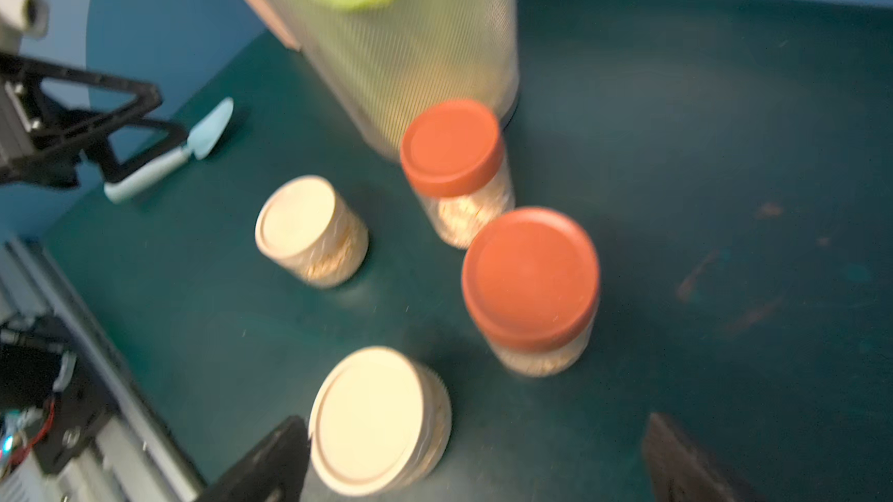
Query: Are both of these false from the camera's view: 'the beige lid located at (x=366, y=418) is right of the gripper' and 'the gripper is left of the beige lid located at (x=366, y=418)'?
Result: yes
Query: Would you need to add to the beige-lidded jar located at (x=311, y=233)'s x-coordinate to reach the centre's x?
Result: yes
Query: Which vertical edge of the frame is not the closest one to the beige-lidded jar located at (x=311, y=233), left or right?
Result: right
